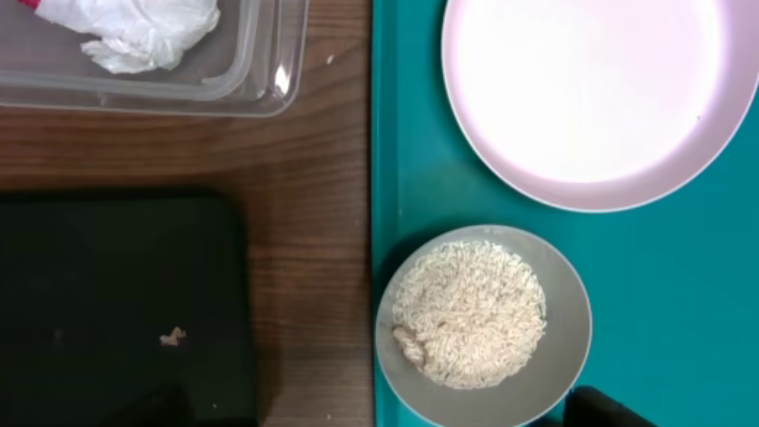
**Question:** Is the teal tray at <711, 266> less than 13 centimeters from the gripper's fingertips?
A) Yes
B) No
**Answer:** B

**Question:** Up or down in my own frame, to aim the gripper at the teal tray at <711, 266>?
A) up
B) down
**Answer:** B

